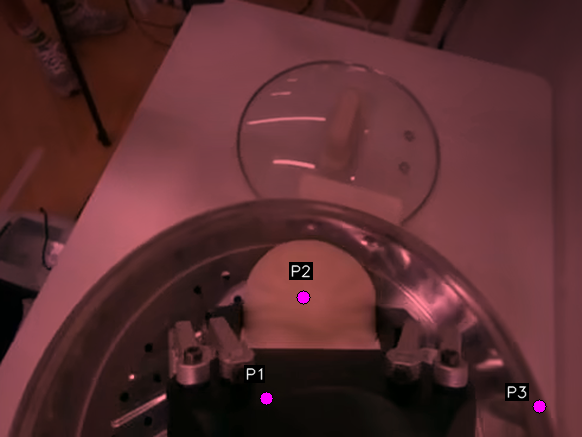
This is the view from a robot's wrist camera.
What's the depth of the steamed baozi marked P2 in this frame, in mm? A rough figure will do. roughly 227 mm
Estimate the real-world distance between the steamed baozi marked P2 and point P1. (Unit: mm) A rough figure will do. roughly 92 mm
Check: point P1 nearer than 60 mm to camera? no
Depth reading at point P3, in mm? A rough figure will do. roughly 223 mm
